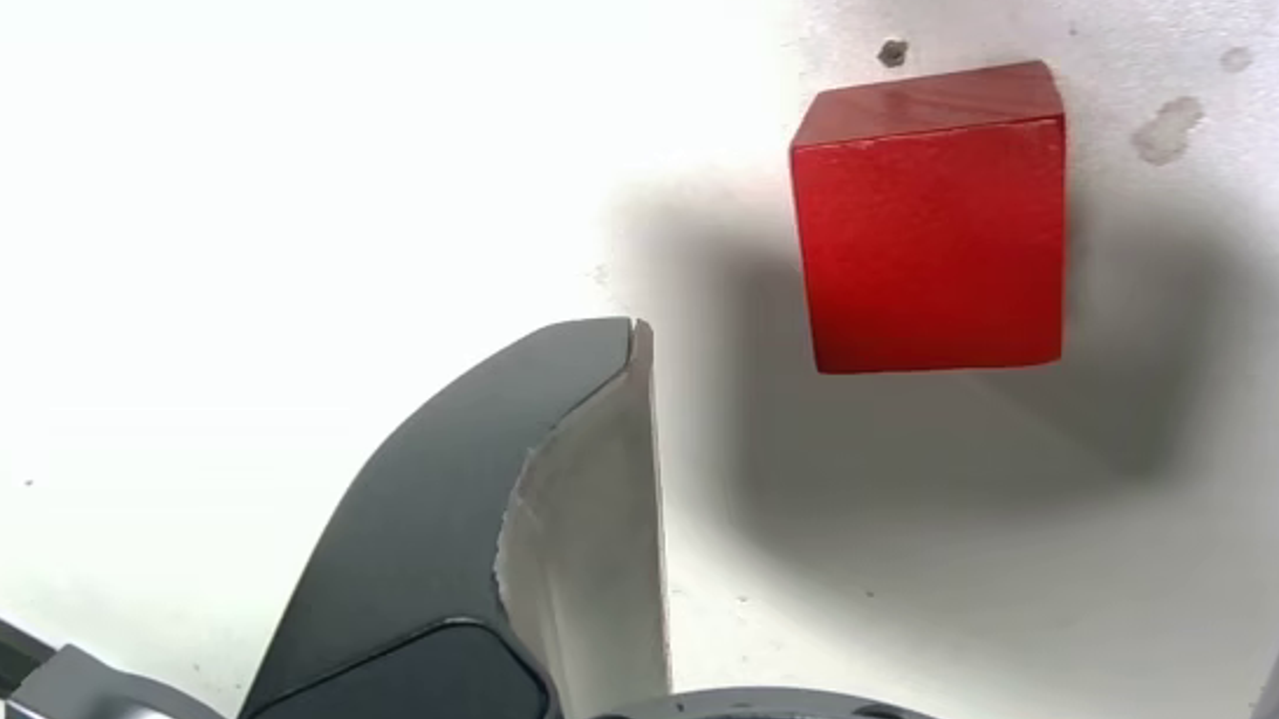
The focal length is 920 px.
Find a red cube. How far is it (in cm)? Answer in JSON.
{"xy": [933, 176], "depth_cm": 13.1}
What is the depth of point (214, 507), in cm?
28.6
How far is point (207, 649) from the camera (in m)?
0.329
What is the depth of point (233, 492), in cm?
28.0
